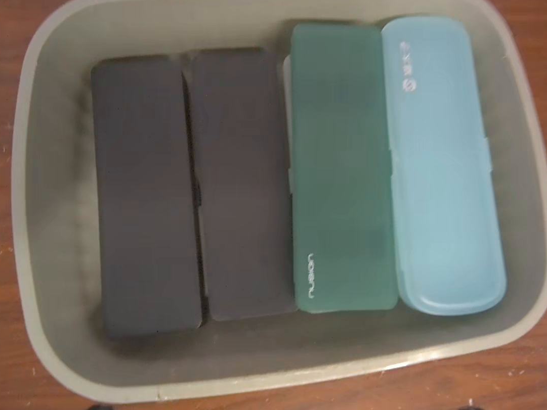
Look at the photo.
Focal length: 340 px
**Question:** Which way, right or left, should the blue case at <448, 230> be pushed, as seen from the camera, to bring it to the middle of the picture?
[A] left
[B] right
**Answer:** A

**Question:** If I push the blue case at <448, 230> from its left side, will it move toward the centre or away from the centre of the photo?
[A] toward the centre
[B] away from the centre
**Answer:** B

